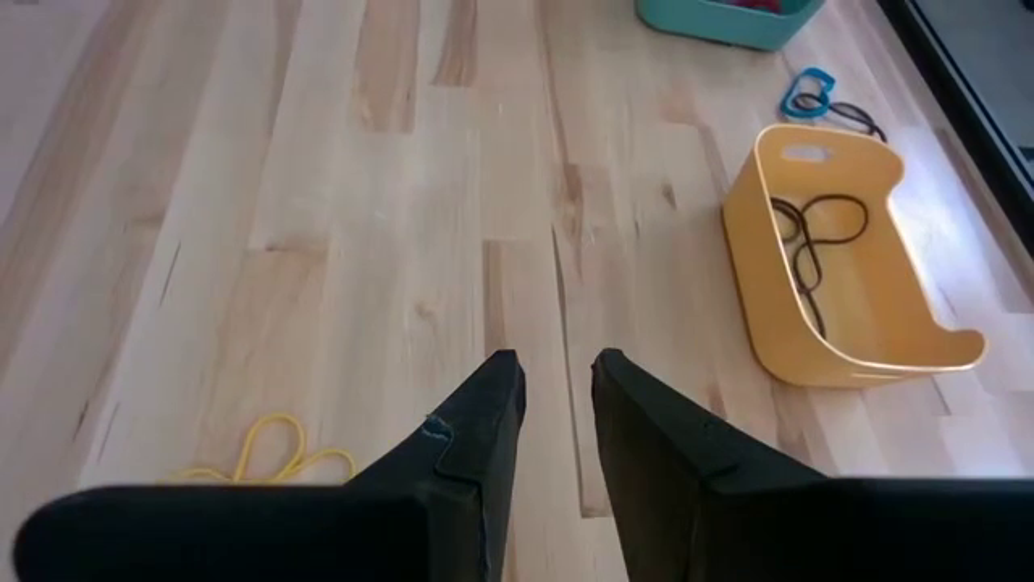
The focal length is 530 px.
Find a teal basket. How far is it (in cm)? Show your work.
Location: (734, 29)
Edges: (648, 25), (802, 25)
Size in the image = 802 - 648 = 154 px
Physical size ~ 12.2 cm
Distance = focal length * physical size / size in the image = 530 * 12.2 / 154 = 42.0 cm
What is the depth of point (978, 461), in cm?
29.5
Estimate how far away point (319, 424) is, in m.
0.25
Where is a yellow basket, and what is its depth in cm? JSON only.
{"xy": [889, 345], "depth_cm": 30.7}
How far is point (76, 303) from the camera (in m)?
0.26
